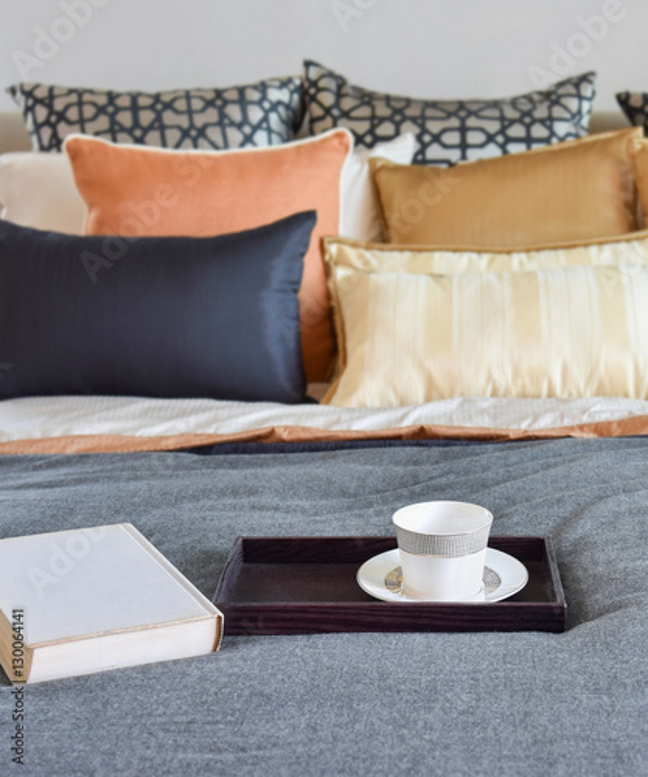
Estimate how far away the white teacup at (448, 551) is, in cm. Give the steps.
Opposite edges: (442, 500), (442, 601)
Physical size ≈ 8.9 cm
Apparent size = 601 − 500 = 101 px
Focal length ≈ 1020 px
Depth = focal length × physical size / apparent size = 1020 × 8.9 / 101 = 89.9 cm
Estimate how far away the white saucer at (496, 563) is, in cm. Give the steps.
Opposite edges: (356, 574), (528, 574)
Physical size ≈ 16.2 cm
Apparent size = 528 − 356 = 172 px
Depth = focal length × physical size / apparent size = 1020 × 16.2 / 172 = 96.1 cm
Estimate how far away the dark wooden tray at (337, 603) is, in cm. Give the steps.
Opposite edges: (216, 587), (562, 583)
Physical size ≈ 32.4 cm
Apparent size = √((562 − 216)² + (587 − 583)²) = 346 px
Depth = focal length × physical size / apparent size = 1020 × 32.4 / 346 = 95.5 cm
